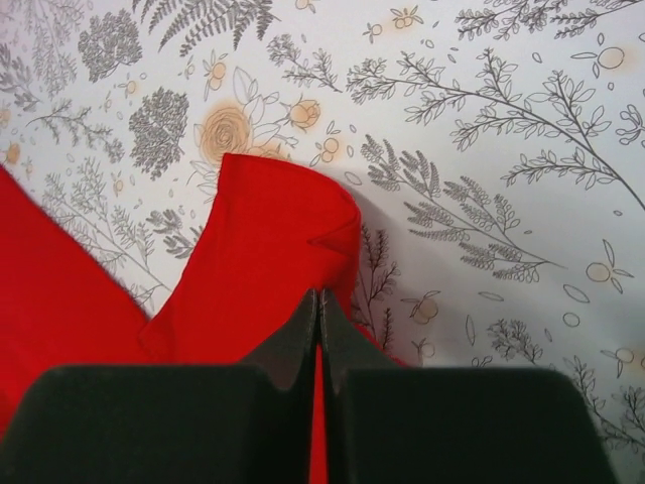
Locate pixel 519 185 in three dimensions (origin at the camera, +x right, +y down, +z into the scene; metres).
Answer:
(0.089, -0.028, 0.178)

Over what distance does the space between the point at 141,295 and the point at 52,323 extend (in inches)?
3.56

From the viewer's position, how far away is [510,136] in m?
0.180

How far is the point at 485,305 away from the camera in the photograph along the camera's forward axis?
7.24 inches

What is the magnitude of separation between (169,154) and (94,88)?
102mm

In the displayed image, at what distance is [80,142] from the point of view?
311 millimetres

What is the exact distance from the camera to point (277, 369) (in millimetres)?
76

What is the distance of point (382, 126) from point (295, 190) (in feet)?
0.190

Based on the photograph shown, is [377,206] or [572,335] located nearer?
[572,335]

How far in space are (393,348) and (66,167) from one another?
0.967 ft

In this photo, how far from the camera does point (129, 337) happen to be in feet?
0.906

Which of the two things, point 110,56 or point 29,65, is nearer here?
point 110,56

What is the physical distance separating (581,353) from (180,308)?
221mm

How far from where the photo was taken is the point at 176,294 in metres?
0.258

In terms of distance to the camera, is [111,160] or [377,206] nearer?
[377,206]

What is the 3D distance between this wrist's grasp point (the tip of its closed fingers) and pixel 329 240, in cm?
6.1

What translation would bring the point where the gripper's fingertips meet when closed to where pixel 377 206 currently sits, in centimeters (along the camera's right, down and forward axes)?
(3.0, -4.0, 5.7)

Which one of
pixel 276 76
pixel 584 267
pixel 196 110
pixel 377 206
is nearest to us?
pixel 584 267

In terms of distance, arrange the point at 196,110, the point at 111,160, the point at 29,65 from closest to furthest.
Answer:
the point at 196,110, the point at 111,160, the point at 29,65

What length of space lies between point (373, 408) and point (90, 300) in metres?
0.317

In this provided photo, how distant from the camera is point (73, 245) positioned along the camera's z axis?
30.9 centimetres

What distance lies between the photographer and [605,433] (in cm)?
16.3

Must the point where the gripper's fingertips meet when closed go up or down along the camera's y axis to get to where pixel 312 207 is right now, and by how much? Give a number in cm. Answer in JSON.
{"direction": "up", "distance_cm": 4.1}

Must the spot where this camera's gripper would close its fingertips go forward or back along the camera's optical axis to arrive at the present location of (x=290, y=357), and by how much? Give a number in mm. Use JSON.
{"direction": "back", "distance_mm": 66}

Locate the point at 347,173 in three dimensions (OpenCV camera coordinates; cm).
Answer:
(1.3, -3.9, 21.4)

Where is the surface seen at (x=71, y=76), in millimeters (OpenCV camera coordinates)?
(-204, -138, 317)

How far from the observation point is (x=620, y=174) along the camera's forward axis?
16.2 centimetres
